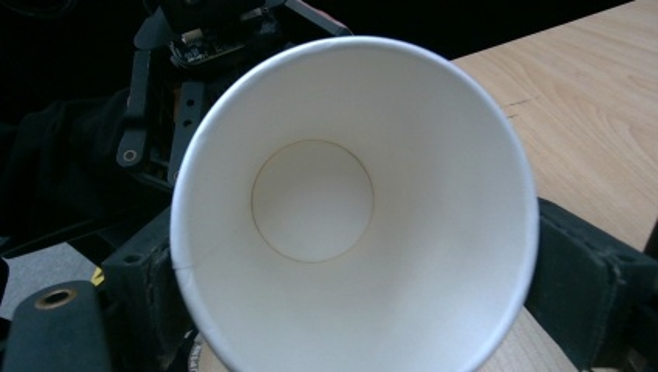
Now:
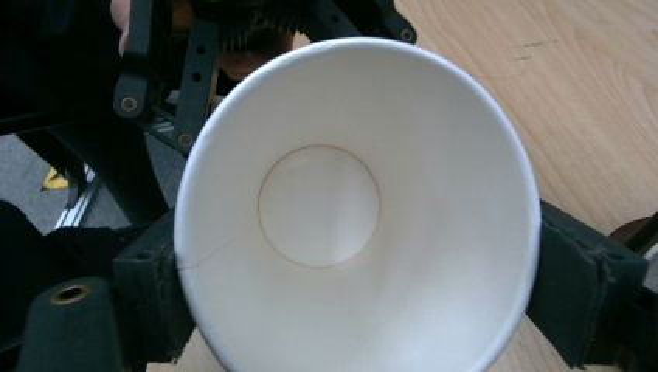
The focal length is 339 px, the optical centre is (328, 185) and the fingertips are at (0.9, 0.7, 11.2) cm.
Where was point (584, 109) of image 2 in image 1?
[575, 155]
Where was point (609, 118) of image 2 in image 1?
[601, 161]
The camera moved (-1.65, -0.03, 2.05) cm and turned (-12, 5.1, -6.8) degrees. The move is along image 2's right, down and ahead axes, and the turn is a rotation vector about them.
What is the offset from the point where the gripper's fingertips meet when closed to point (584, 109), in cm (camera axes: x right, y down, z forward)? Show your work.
In image 1: (575, 155)
Lens distortion: small
Without the rotation = (575, 155) rotated by (12, -5.1, 6.8) degrees = (544, 113)
Disparity in x = 544 - 584 = -40 px
Pixels from centre = 544 - 328 = 216 px
Depth = (focal length * move right - pixels from centre * move ahead) / disparity = (339 * (-1.65) - 216 * 2.05) / (-40) = (-559.35 - 442.8) / (-40) = -1002.15 / (-40) = 25.1 cm
Right of the camera ≈ 19.2 cm
Down from the camera ≈ -5.7 cm
Offset = (right, down, depth) - fingertips = (19.2, -5.7, 25.1) - (0.9, 0.7, 11.2) = (18.3, -6.4, 13.9) cm
Between the fingers? no
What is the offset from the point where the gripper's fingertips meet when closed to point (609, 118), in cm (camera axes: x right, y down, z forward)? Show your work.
In image 1: (601, 161)
Lens distortion: small
Without the rotation = (601, 161) rotated by (12, -5.1, 6.8) degrees = (566, 122)
Disparity in x = 566 - 609 = -43 px
Pixels from centre = 566 - 328 = 238 px
Depth = (focal length * move right - pixels from centre * move ahead) / disparity = (339 * (-1.65) - 238 * 2.05) / (-43) = (-559.35 - 487.9) / (-43) = -1047.25 / (-43) = 24.4 cm
Right of the camera ≈ 20.5 cm
Down from the camera ≈ -4.9 cm
Offset = (right, down, depth) - fingertips = (20.5, -4.9, 24.4) - (0.9, 0.7, 11.2) = (19.6, -5.6, 13.2) cm
Between the fingers? no
